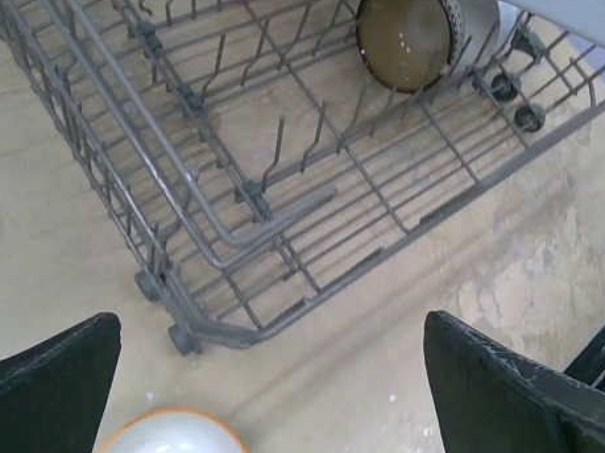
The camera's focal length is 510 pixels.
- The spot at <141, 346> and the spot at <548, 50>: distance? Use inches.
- 20.3 in
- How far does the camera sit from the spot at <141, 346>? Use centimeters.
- 41.5 cm
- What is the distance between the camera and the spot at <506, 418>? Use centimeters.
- 9.1 cm
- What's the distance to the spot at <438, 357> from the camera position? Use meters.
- 0.133 m
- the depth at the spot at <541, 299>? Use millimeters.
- 545 mm
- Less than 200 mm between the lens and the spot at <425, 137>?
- No
